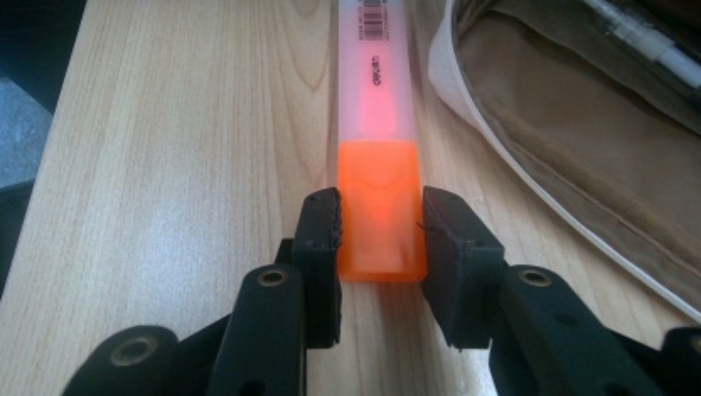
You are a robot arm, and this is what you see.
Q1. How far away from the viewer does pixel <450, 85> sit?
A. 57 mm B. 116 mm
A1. B

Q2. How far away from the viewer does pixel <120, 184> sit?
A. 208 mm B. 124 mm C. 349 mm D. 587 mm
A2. B

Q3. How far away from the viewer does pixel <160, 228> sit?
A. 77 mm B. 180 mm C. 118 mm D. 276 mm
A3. C

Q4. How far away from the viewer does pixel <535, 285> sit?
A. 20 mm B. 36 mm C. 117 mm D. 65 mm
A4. D

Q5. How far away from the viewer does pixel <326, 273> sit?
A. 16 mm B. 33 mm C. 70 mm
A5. C

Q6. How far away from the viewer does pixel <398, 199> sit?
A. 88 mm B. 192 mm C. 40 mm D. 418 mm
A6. A

